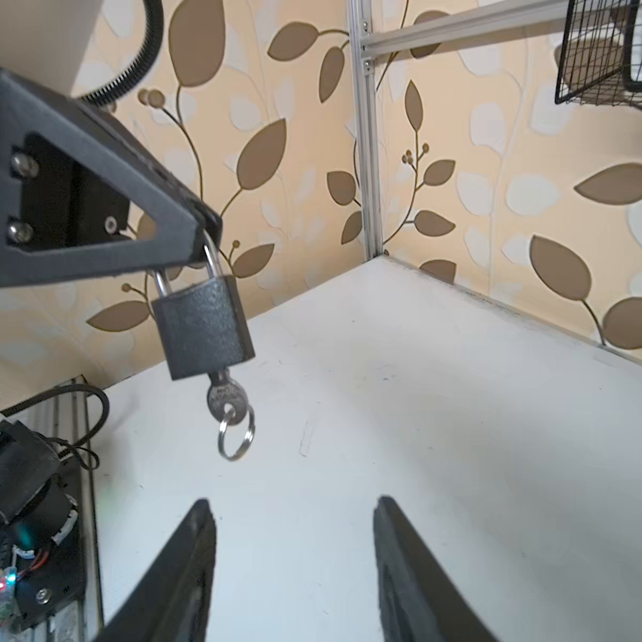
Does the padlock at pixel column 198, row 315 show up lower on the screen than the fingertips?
No.
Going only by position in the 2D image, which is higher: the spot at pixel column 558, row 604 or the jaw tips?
The jaw tips are higher in the 2D image.
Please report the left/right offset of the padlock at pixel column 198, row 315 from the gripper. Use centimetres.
The sideways correction needed to align the end effector with the padlock at pixel column 198, row 315 is 3 centimetres to the left.
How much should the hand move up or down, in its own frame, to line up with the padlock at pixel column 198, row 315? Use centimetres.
The TCP, moving up or down in the end effector's frame to center on the padlock at pixel column 198, row 315, needs to go 3 centimetres up.
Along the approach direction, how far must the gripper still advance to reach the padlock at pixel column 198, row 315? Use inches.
The along-axis distance from the fingertips to the padlock at pixel column 198, row 315 works out to 2 inches.
